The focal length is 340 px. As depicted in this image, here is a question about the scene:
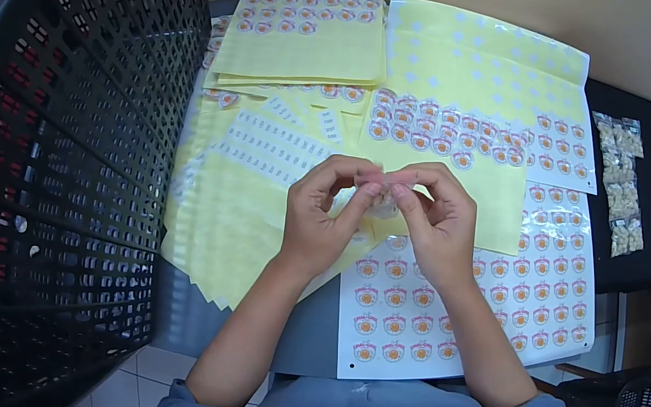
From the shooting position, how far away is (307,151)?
1.229 feet

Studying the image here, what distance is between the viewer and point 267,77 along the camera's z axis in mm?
387

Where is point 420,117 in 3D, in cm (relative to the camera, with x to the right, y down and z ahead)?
(11.1, -10.2, 38.1)

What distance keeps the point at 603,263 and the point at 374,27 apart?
4.729ft

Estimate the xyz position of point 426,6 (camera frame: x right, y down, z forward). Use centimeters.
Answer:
(13.3, -27.2, 39.3)

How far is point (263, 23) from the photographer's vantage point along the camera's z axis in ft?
1.337

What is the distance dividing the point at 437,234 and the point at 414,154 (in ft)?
0.473

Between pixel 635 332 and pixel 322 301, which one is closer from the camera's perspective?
pixel 322 301

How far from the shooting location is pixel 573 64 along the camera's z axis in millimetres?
374

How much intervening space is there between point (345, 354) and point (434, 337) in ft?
0.312

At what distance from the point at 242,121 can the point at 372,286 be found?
23.9cm

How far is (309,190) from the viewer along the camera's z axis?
0.258m

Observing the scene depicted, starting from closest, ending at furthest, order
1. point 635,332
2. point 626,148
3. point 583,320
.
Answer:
point 583,320
point 626,148
point 635,332

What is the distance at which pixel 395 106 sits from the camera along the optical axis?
0.383 m

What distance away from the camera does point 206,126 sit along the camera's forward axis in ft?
1.271

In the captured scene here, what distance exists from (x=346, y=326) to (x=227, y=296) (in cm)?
12.8

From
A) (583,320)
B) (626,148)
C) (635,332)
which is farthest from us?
(635,332)

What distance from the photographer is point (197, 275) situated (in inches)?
13.70

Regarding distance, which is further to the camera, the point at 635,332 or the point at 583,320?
the point at 635,332

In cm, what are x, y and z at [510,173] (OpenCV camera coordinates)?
(22.2, -3.5, 36.3)

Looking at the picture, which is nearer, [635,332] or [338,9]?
[338,9]

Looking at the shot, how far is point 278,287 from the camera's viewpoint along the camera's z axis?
280 mm

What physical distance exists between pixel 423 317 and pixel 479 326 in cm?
7.5
